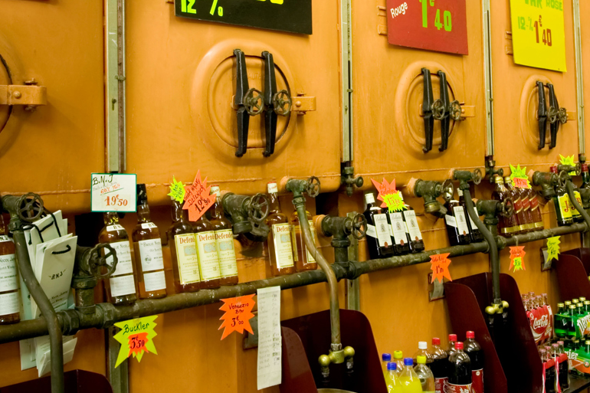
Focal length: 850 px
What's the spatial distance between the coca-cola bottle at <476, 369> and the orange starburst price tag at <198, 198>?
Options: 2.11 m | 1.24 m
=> 1.24 m
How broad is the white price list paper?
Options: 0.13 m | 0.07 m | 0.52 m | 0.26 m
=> 0.07 m
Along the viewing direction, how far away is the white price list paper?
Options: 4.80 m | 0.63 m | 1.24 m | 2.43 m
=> 2.43 m
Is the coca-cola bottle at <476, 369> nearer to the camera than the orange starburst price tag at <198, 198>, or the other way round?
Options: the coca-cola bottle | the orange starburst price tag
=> the orange starburst price tag
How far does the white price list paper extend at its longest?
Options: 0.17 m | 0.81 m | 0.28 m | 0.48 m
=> 0.28 m
